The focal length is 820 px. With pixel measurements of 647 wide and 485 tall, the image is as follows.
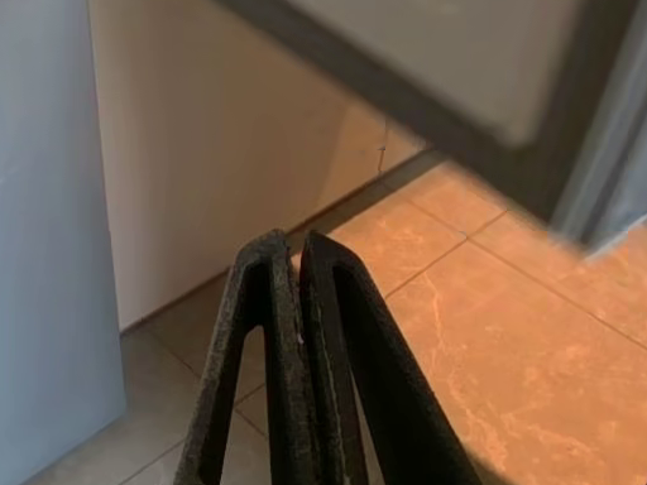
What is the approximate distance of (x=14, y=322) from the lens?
0.869m

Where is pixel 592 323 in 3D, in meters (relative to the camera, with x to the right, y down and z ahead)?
(0.434, 0.135, 1.394)

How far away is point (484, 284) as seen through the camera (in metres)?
1.441

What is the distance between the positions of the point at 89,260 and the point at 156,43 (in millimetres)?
257

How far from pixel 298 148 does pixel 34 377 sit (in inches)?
20.95

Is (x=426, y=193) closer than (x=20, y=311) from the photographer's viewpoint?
No

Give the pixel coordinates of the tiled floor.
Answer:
(551, 369)

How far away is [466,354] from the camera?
1.320 meters

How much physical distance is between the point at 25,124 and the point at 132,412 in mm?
543

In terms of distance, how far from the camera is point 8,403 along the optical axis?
3.054 ft

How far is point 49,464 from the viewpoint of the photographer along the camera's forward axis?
105.7 cm

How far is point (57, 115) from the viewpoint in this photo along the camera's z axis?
2.542 feet

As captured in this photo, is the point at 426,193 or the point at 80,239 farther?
the point at 426,193

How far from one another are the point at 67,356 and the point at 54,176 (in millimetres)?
266

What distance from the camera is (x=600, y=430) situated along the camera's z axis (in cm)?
123.8

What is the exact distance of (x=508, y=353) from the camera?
52.34 inches

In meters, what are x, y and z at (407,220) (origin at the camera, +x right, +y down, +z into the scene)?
(0.149, -0.040, 1.546)
